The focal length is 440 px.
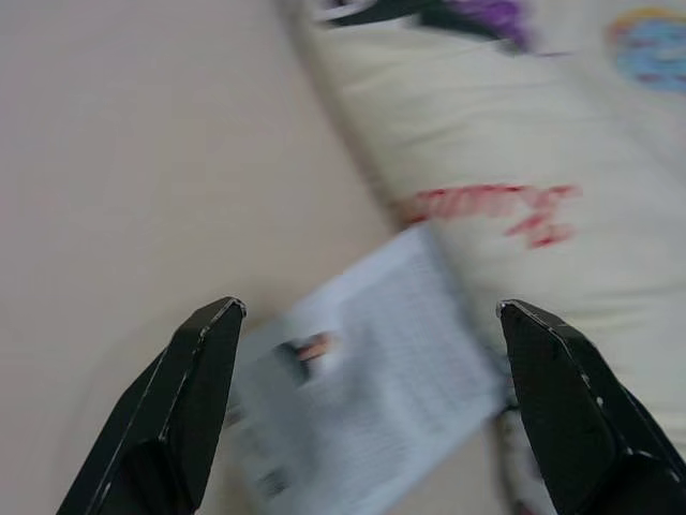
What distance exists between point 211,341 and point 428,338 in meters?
0.255

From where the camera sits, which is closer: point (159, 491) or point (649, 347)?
point (159, 491)

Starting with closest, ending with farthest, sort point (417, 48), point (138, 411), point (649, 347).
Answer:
1. point (138, 411)
2. point (649, 347)
3. point (417, 48)

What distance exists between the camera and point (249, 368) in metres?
0.301

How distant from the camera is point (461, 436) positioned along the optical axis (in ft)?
1.031

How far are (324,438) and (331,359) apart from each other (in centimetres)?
5.3

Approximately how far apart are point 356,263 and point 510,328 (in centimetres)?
23.0

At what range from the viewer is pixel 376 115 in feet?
1.207

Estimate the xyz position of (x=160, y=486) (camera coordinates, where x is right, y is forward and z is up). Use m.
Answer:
(-0.030, 0.070, -0.038)

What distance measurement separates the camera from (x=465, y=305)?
332mm

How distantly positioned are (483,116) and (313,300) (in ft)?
0.600

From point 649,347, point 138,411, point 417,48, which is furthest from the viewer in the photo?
point 417,48

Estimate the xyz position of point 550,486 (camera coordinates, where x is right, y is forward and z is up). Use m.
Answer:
(0.040, 0.084, -0.046)

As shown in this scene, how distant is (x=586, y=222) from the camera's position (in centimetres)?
27.9

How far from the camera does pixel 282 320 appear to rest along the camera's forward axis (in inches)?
12.42

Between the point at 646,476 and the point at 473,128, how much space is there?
281 mm

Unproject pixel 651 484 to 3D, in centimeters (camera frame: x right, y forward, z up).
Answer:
(4.6, 6.4, -3.4)

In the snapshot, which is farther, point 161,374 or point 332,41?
point 332,41

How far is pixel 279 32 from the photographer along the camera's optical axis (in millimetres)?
444

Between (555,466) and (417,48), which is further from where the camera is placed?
(417,48)

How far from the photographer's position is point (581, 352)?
82mm

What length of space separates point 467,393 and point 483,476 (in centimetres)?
6.2

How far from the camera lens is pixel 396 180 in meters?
0.369
